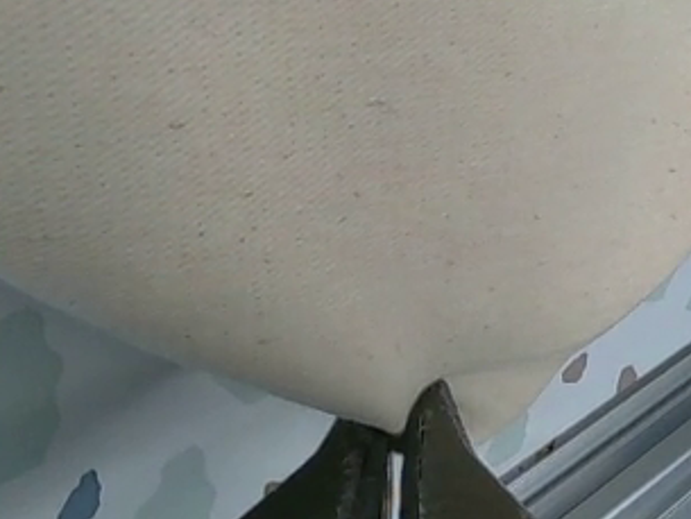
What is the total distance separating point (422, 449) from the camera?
10.8cm

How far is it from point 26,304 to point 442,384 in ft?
0.231

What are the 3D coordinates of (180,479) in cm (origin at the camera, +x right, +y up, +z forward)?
(-3.2, -4.3, 18.0)

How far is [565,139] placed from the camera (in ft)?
0.401

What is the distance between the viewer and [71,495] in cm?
16.9

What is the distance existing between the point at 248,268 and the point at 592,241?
0.176 ft

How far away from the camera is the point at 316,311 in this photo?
0.116 meters

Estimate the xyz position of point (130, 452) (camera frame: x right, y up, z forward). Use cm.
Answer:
(-4.0, -3.6, 17.3)

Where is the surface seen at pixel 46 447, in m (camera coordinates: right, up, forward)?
(-0.052, -0.033, 0.163)

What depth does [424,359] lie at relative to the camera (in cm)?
12.8

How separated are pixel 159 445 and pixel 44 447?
2.2 cm

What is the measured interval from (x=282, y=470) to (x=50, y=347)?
2.33 inches

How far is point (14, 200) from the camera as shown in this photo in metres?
0.103

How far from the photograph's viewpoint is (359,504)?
9.4 centimetres

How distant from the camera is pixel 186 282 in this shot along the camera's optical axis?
0.111 m

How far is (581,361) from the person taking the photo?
237mm

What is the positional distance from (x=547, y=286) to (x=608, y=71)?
3.3 cm

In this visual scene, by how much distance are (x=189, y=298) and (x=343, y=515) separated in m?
0.036
